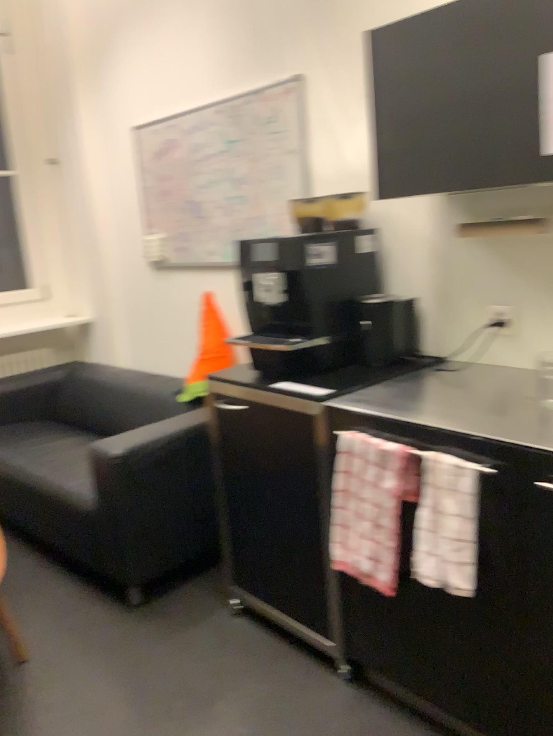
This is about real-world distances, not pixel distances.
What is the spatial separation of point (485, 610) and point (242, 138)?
6.78 feet

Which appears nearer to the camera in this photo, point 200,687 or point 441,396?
point 441,396

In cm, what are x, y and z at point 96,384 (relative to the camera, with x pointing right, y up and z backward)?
(-96, -9, -338)

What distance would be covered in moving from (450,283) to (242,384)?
0.77 meters

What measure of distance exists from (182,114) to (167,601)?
2.09 meters

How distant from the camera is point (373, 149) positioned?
170cm

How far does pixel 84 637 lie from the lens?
228 centimetres

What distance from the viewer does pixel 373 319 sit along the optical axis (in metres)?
2.16

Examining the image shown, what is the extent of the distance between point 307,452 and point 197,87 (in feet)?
6.28

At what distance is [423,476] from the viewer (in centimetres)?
156

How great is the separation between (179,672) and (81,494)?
0.84 m

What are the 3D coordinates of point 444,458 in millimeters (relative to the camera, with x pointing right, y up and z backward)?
(381, -206, -1454)

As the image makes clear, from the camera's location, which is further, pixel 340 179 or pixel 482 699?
pixel 340 179

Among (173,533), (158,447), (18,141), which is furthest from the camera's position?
(18,141)

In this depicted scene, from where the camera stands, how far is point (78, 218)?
3565mm

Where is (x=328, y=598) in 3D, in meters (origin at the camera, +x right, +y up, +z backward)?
(0.15, -0.66, -1.83)

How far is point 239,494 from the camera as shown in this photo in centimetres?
210

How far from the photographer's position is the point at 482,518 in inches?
58.3

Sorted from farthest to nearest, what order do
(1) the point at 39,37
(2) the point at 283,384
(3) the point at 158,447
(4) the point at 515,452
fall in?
(1) the point at 39,37
(3) the point at 158,447
(2) the point at 283,384
(4) the point at 515,452

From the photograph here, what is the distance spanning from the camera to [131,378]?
3.40 m

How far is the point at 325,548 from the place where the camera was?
5.94 feet

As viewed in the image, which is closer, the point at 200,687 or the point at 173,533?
the point at 200,687

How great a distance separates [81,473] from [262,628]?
1.05 meters
